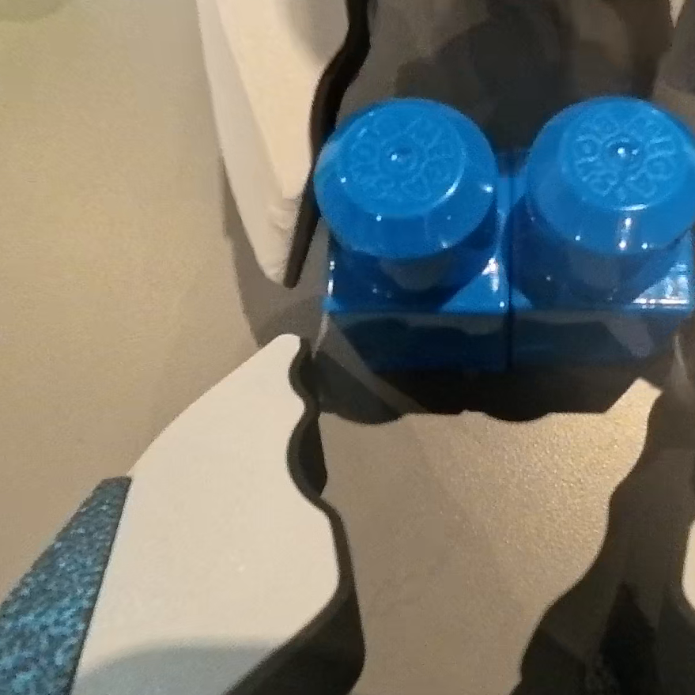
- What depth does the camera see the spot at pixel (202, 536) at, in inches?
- 3in
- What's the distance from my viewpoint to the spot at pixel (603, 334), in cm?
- 11cm
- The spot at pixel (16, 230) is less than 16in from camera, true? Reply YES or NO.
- YES
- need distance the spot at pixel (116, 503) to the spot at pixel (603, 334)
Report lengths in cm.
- 8cm
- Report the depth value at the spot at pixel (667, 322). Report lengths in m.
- 0.10m
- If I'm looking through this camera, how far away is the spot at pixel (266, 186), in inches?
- 4in
